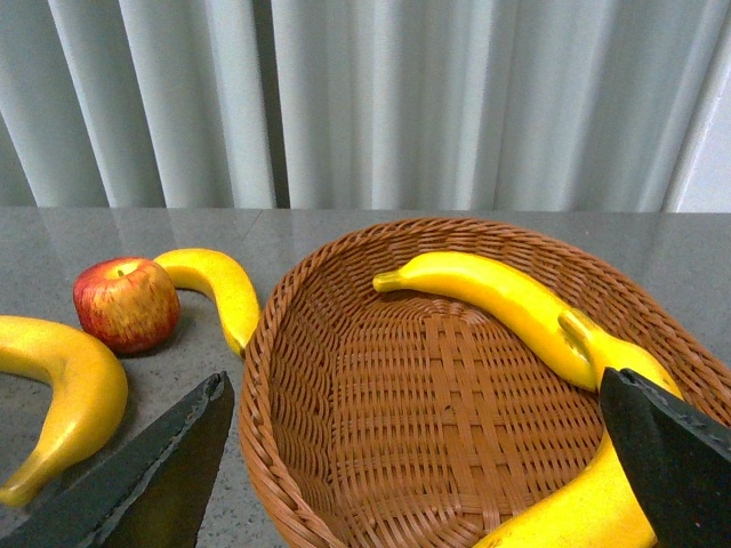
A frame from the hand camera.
### Let me know the depth of the spot at pixel (380, 343).
Roughly 34.6 cm

### Depth comparison between the spot at pixel (113, 322) and the spot at pixel (37, 174): which is farther?
The spot at pixel (37, 174)

### From this vantage point, how far off is the spot at pixel (102, 450)?
Roughly 27.2 cm

### camera to the spot at pixel (625, 265) distance pls
Roughly 48.3 cm

